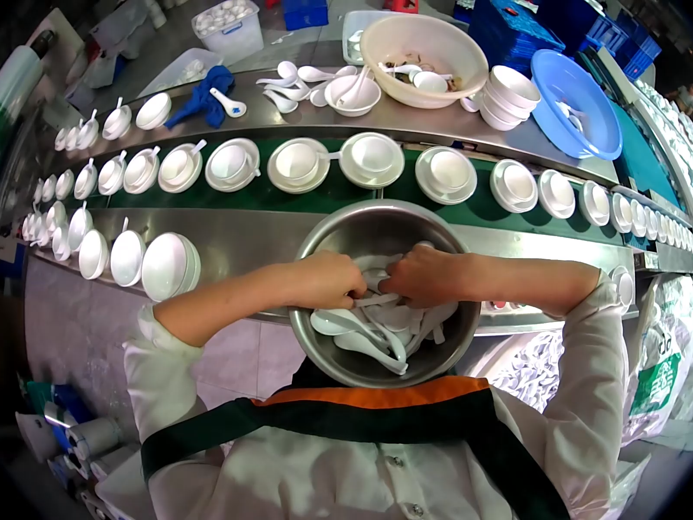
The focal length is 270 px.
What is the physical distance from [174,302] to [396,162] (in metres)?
0.415

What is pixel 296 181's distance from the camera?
1.507 ft

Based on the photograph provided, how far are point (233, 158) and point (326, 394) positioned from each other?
482 mm

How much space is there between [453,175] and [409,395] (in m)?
0.399

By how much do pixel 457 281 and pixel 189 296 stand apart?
28.8 centimetres

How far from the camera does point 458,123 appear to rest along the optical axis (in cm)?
49.4

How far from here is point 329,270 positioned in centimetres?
28.6

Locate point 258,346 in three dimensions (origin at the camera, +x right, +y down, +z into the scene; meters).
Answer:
(-0.459, 0.459, 1.295)

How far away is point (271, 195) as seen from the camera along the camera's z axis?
21.15 inches

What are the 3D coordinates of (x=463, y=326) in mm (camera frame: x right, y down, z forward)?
(160, 93, 334)

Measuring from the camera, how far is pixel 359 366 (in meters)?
0.359

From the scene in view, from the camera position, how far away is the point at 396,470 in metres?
0.161

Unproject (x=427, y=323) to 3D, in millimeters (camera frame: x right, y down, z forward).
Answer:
(116, 91, 363)

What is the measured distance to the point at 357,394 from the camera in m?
0.262

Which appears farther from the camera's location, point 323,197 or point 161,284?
point 323,197

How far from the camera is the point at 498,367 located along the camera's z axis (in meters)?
0.557

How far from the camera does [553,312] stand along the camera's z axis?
241 mm

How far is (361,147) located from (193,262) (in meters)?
0.365

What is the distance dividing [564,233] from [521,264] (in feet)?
1.353
